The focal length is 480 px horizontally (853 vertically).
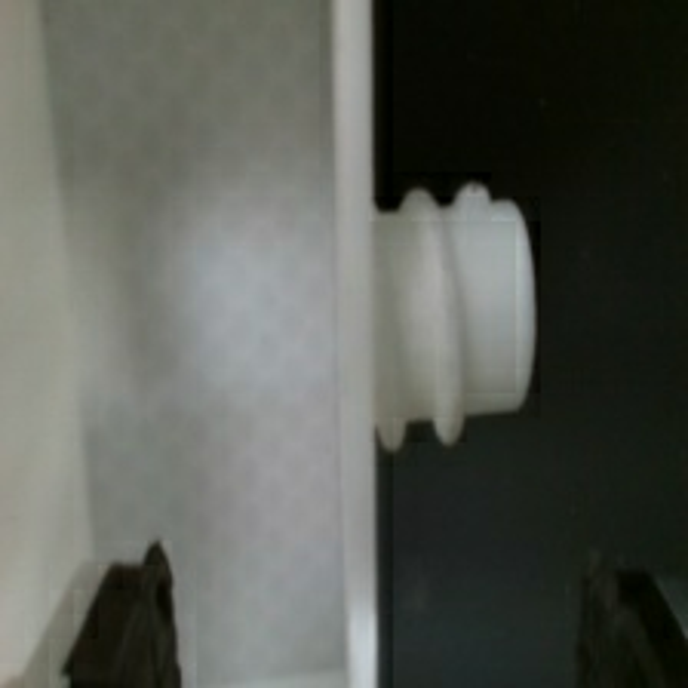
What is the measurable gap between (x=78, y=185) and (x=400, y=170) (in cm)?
6.9

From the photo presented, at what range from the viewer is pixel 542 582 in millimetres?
126

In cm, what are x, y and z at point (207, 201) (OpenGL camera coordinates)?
(-3.1, 1.7, -10.6)

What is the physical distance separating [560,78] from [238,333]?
0.079 m

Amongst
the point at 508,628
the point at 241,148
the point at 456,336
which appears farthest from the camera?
the point at 508,628

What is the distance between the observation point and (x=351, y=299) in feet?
0.228

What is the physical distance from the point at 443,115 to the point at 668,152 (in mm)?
52

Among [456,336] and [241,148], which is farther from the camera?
[241,148]

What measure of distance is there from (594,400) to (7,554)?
0.125 metres

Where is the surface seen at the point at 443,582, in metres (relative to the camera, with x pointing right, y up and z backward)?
(0.024, -0.035, -0.124)

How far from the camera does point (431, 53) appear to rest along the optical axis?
10.5cm

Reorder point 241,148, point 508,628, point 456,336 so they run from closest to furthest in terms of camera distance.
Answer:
1. point 456,336
2. point 241,148
3. point 508,628

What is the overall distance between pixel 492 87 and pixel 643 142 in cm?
3.6

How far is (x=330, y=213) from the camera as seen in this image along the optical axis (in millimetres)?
108

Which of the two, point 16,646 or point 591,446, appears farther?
point 591,446

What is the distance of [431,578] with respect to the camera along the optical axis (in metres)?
0.123

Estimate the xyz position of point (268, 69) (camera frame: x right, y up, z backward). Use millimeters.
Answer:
(-17, 32, -103)

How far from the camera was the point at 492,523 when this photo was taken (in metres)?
0.122

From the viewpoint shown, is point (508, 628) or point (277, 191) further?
point (508, 628)

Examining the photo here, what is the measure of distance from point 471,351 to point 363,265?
2.1 centimetres

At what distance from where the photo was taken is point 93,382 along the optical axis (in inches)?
4.32

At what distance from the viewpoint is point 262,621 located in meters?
0.121

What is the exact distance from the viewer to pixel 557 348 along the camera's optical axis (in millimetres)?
116
